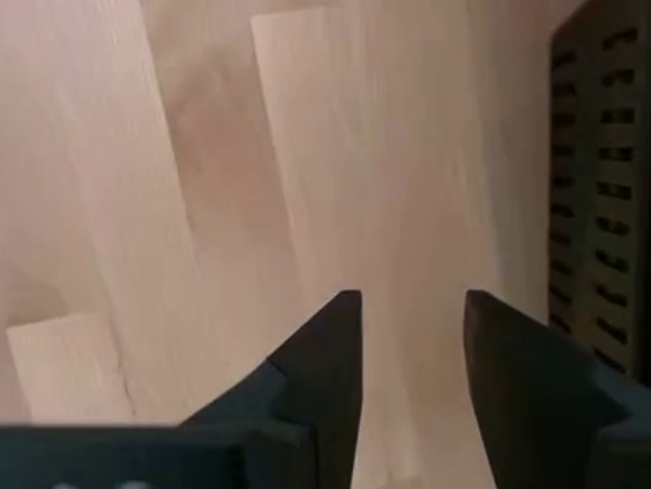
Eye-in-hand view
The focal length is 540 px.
the depth at the surface at <526, 277>? Answer in centimeters. Leave out the unit. 31.1
Estimate depth: the surface at <215, 168>. Answer in centimeters. Leave out the unit. 26.8
I want to know how far the surface at <220, 97> is from the camera. Answer in centimeters. Leave out the unit. 26.4
What's the z-distance of the surface at <84, 163> from the camera? Answer in centimeters. Leave out the unit. 25.7
